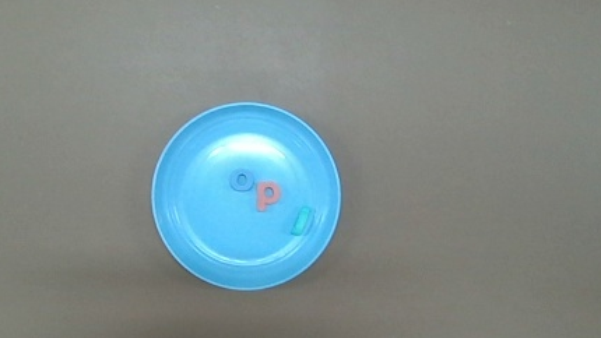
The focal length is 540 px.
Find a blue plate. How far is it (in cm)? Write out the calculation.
Pixel: (213, 226)
Opposite edges: (168, 248), (325, 143)
Span in pixels = sqrt((325 - 168)^2 + (248 - 143)^2) = 189 px
True span ≈ 19.9 cm
Depth = focal length * true span / span in pixels = 540 * 19.9 / 189 = 56.9 cm
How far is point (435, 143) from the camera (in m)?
0.59
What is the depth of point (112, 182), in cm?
58.6
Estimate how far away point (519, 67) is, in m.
0.58
